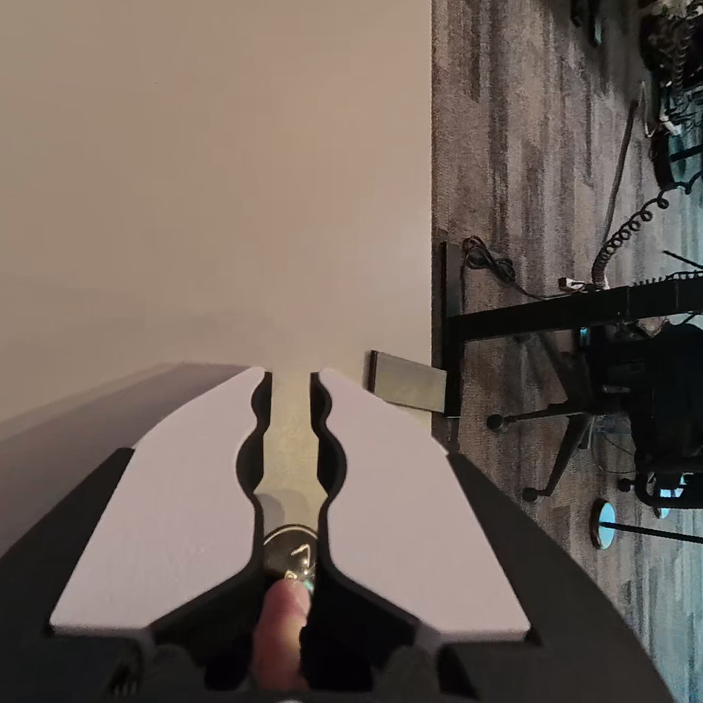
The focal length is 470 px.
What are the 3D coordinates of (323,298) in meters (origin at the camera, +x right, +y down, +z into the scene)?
(-0.016, -0.026, 0.245)

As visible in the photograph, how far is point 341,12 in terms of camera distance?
273mm

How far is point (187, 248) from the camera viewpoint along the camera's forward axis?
192mm

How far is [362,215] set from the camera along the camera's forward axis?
0.890 ft

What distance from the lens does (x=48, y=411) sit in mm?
147

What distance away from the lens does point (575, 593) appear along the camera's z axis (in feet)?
0.23

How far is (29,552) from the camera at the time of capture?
0.06 meters

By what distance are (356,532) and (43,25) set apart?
0.651ft

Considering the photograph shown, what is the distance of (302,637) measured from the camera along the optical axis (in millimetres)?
133

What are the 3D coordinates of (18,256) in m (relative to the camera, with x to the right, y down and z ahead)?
(-0.112, -0.031, 0.148)

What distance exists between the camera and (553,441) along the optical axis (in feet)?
6.92

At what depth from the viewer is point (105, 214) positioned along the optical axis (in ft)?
0.56

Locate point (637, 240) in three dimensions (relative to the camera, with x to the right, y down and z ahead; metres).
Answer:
(1.599, -0.602, 3.029)

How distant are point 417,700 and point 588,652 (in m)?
0.03
